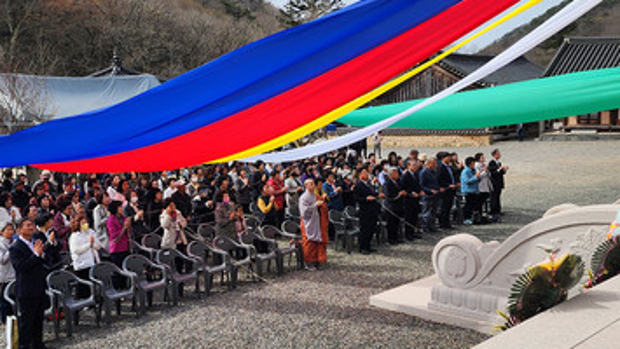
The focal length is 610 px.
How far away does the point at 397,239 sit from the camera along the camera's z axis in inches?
529

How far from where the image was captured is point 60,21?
47.2 meters

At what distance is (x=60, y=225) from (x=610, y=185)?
16.3 m

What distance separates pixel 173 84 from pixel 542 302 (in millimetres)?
3623

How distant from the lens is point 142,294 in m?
8.40

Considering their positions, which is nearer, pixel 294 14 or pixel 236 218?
pixel 236 218

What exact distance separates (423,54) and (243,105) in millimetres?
1592

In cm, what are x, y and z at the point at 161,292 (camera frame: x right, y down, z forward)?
(-242, 192, 968)

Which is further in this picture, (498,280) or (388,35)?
(498,280)

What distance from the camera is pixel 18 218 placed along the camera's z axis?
1000cm

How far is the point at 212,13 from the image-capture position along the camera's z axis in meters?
66.5

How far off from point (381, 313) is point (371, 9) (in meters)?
4.94

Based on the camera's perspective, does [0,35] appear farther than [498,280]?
Yes

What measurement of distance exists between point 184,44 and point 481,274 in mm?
43435

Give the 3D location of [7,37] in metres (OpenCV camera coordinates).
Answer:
(-23.44, -10.68, 44.97)

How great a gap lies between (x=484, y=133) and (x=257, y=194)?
22.4 m

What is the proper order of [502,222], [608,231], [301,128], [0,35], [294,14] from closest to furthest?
1. [301,128]
2. [608,231]
3. [502,222]
4. [0,35]
5. [294,14]

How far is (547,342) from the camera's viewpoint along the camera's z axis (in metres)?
4.42

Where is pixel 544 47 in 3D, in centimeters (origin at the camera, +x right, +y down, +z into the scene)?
(2350, -1287, 6565)

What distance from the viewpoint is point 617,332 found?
4.60 meters

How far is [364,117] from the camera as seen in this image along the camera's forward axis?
10.8 metres

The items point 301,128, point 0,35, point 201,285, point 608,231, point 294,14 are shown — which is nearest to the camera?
point 301,128

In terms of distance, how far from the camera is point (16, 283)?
263 inches
